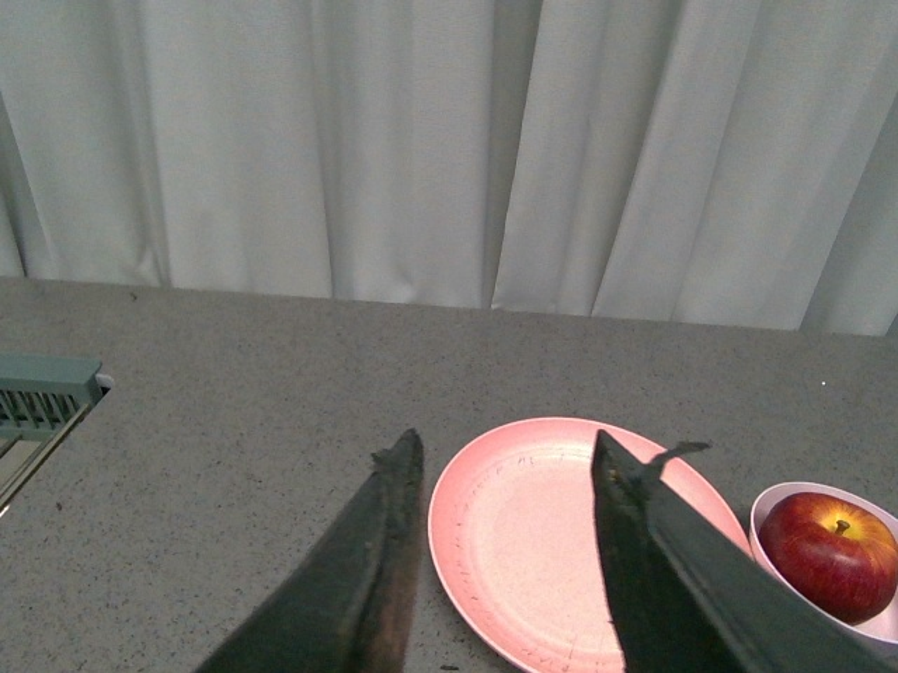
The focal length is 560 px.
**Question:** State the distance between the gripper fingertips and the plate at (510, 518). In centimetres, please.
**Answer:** roughly 34.5 cm

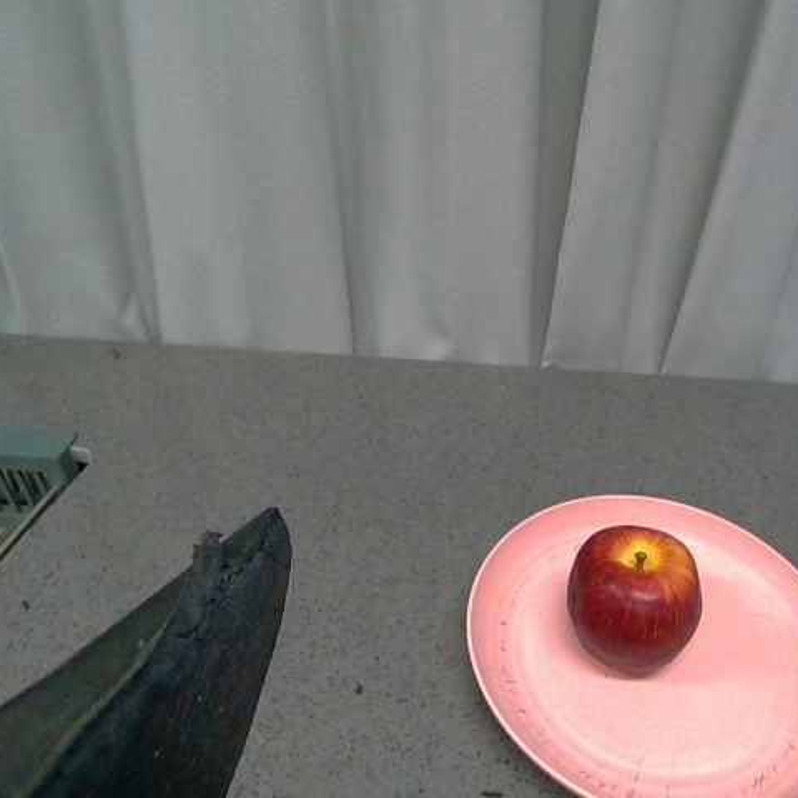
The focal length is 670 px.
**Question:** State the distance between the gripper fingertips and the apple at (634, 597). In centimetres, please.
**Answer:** roughly 27.2 cm

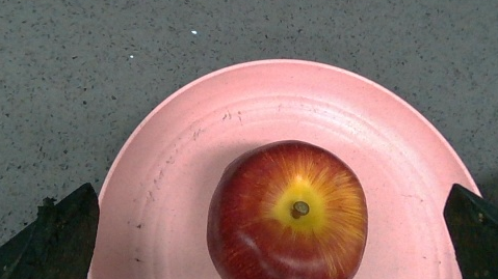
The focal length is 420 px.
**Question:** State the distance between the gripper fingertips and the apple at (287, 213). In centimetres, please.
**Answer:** roughly 7.9 cm

